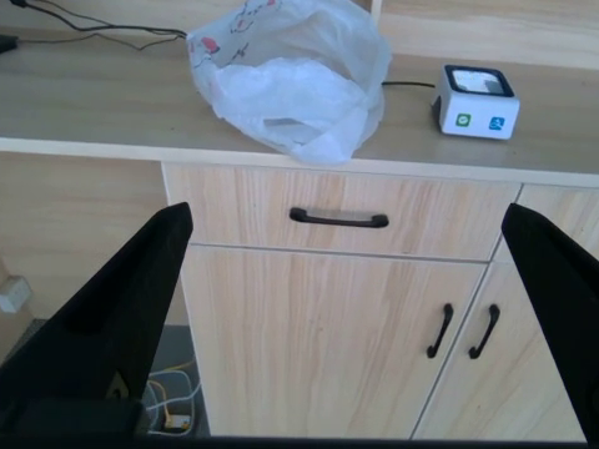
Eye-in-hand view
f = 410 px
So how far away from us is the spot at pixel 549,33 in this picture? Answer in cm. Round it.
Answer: Around 83 cm.
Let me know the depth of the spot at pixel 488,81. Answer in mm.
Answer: It's 564 mm away.
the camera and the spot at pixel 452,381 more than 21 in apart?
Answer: Yes
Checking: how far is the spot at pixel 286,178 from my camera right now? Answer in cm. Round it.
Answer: Its depth is about 52 cm.
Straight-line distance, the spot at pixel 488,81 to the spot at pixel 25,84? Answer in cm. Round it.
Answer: approx 68 cm
